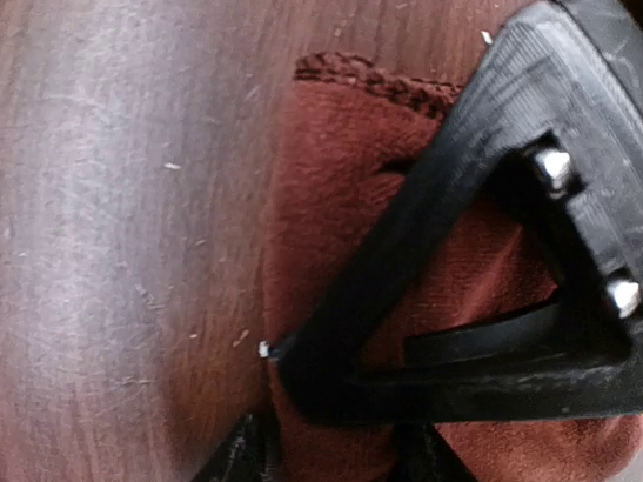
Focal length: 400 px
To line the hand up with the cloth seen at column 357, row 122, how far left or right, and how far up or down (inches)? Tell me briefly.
Translate 0.2in right and 2.9in up.
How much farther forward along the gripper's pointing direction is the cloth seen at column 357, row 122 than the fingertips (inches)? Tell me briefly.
0.6in forward.
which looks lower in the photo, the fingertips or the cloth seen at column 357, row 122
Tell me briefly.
The fingertips are lower in the photo.
